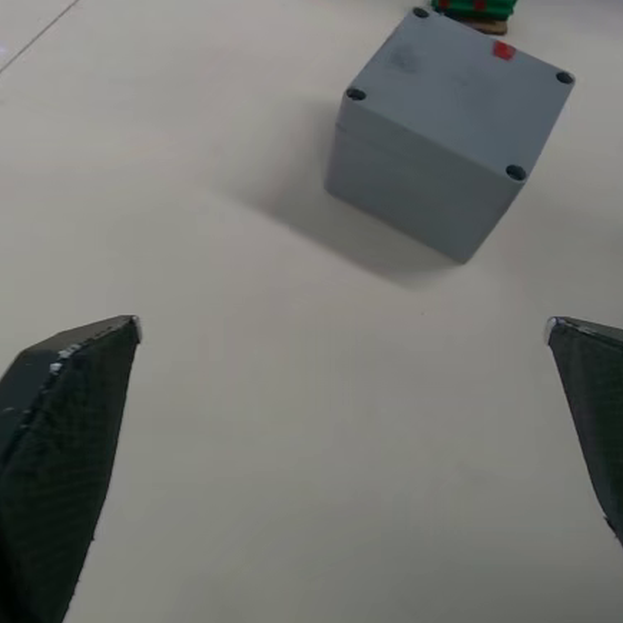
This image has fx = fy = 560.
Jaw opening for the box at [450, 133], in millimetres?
78 millimetres
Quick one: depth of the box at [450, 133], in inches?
8.7 inches
